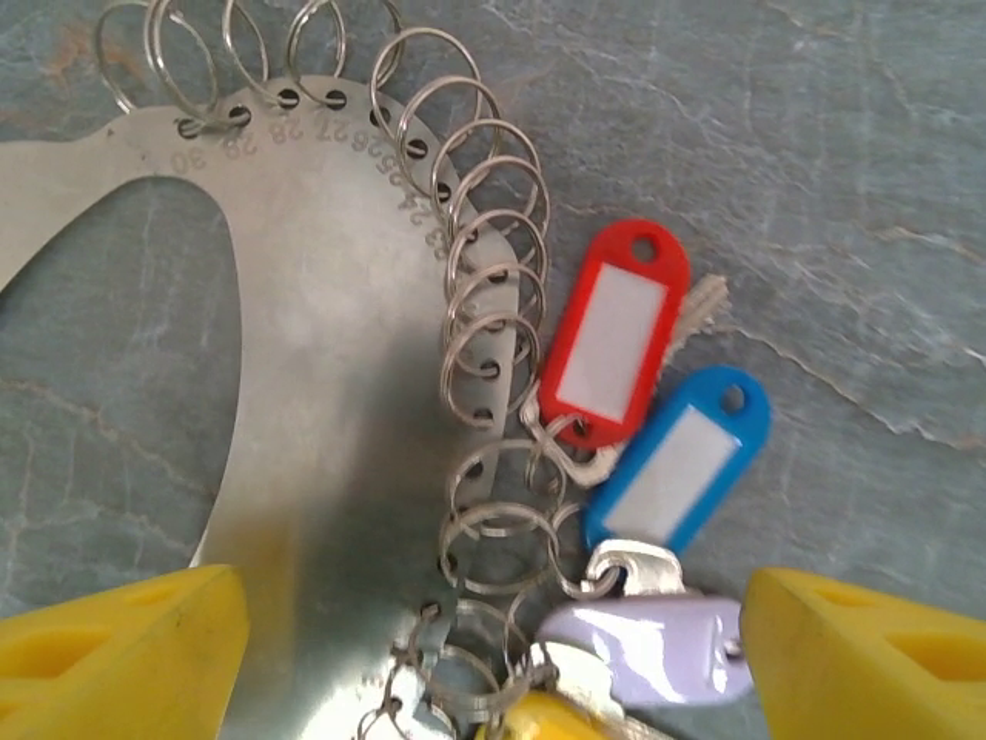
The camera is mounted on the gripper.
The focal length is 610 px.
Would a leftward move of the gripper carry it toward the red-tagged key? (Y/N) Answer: N.
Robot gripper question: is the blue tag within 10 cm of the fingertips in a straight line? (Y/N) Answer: Y.
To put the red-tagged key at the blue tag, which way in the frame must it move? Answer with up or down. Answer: down
